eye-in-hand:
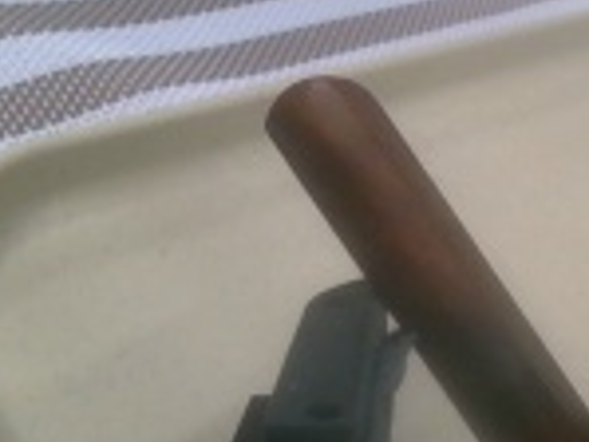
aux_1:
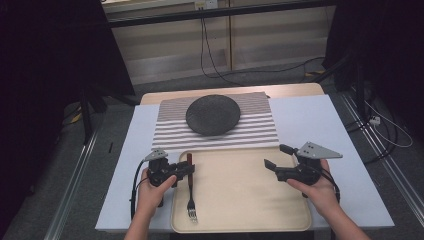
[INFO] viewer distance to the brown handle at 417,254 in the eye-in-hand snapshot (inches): 3.4
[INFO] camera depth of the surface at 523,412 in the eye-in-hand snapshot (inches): 3.4
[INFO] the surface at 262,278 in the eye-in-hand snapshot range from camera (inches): 6.1
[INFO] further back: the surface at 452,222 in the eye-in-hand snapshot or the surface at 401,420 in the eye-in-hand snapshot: surface at 401,420 in the eye-in-hand snapshot
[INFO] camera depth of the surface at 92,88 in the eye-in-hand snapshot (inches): 7.0
